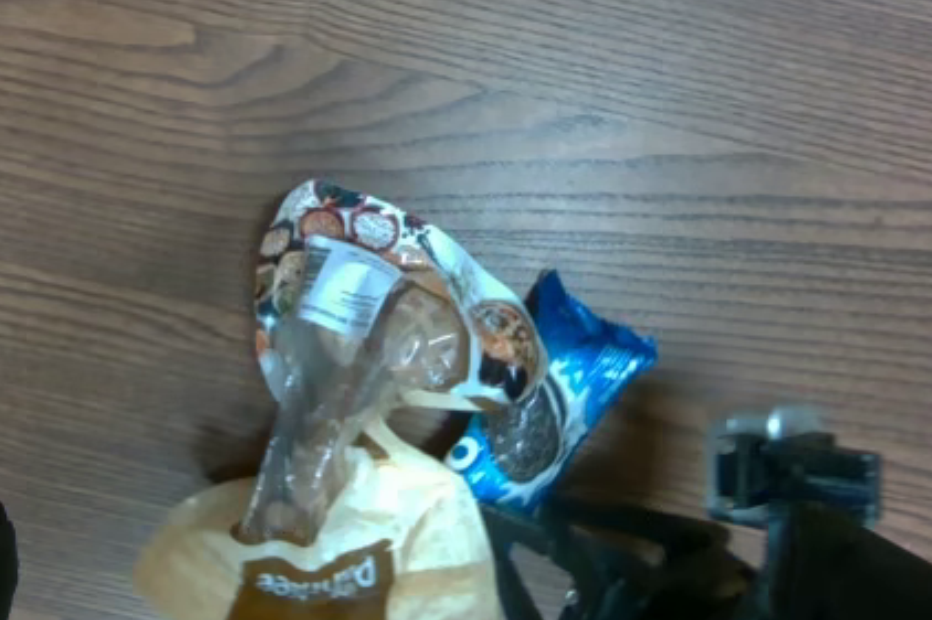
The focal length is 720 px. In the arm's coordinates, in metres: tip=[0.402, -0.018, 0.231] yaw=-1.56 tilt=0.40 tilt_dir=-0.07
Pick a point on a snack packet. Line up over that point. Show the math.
Snack packet: at (314, 570)
Where the gripper would land: (365, 347)
Gap right in the picture ≈ -0.020 m
Gap up in the picture ≈ -0.090 m
Picture right, in the arm's axes = (cos(yaw), sin(yaw)) = (cos(-1.56), sin(-1.56)) = (0.011, -1.000)
Picture up, in the arm's axes = (-sin(yaw), cos(yaw)) = (1.000, 0.011)
Move = gap right × picture right + gap up × picture up = -0.020 × (0.011, -1.000) + (-0.090) × (1.000, 0.011) = (-0.090, 0.019) m
Target = tip + move = (0.402, -0.018) + (-0.090, 0.019) = (0.312, 0.001) m
Length of the move = √((-0.090)² + 0.019²) = 0.092 m
Lined up before moving (within 0.02 m)? 0.092 ≥ 0.02, so no
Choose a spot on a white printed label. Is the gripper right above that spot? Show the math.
White printed label: at (347, 285)
Where the gripper would land: (365, 347)
Gap right in the picture ≈ -0.008 m
Gap up in the picture ≈ 0.024 m
Picture right, in the arm's axes = (cos(yaw), sin(yaw)) = (cos(-1.56), sin(-1.56)) = (0.011, -1.000)
Picture up, in the arm's axes = (-sin(yaw), cos(yaw)) = (1.000, 0.011)
Move = gap right × picture right + gap up × picture up = -0.008 × (0.011, -1.000) + 0.024 × (1.000, 0.011) = (0.024, 0.008) m
Target = tip + move = (0.402, -0.018) + (0.024, 0.008) = (0.426, -0.010) m
Length of the move = √(0.024² + 0.008²) = 0.025 m
Lined up (within 0.02 m)? 0.025 ≥ 0.02, so no
